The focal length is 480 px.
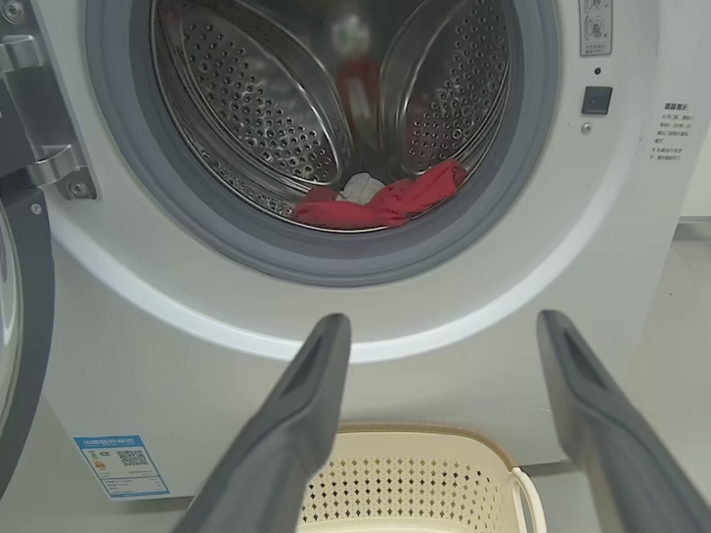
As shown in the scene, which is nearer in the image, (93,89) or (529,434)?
(93,89)

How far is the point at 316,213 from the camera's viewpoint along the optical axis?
0.408 metres

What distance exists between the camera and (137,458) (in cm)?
49.4

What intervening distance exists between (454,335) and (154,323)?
26.0 cm

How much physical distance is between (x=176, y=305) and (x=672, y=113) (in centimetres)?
42.6

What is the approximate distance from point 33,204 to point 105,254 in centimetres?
9.7

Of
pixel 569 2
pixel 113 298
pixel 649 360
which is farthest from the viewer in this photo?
pixel 649 360

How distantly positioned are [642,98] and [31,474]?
2.180ft

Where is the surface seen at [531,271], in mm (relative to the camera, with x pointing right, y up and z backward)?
(157, -4, -411)

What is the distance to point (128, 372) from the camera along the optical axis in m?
0.451

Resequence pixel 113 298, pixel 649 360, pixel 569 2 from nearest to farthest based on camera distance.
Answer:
1. pixel 569 2
2. pixel 113 298
3. pixel 649 360

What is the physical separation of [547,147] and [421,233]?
12.2cm

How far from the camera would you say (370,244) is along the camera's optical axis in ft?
1.347

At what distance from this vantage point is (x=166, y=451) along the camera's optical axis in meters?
0.490

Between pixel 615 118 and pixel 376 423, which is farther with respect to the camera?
pixel 376 423

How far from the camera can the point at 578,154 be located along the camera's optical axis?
0.349 m

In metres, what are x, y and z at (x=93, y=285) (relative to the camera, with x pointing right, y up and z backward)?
(-0.207, -0.015, -0.418)

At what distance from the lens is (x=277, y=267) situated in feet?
1.377

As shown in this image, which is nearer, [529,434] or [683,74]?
[683,74]

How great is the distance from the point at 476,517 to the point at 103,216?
0.437 meters

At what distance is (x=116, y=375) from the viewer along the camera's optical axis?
17.80 inches

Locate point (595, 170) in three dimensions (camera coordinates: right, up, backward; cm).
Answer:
(18.9, 7.7, -35.5)

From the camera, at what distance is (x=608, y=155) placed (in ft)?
1.134
